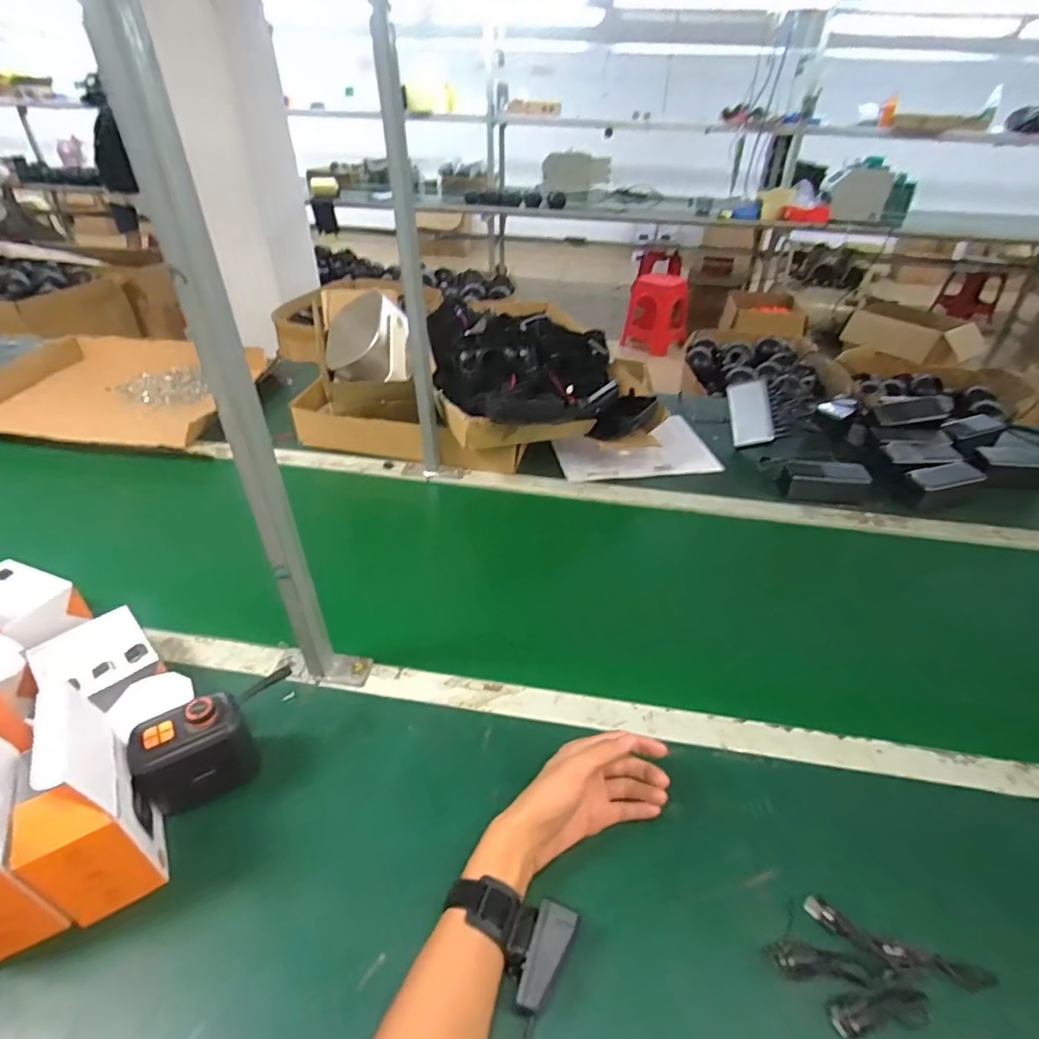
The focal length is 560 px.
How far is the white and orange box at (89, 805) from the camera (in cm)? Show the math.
Edge pixels: (81, 692), (81, 927)
Actual size: about 18.7 cm
Apparent size = 927 - 692 = 235 px
Distance from the camera = focal length * actual size / apparent size = 560 * 18.7 / 235 = 44.6 cm
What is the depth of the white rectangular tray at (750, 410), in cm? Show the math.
Edge pixels: (744, 382), (755, 446)
Actual size: about 12.6 cm
Apparent size = sqrt((755 - 744)^2 + (446 - 382)^2) = 65 px
Distance from the camera = focal length * actual size / apparent size = 560 * 12.6 / 65 = 108.6 cm
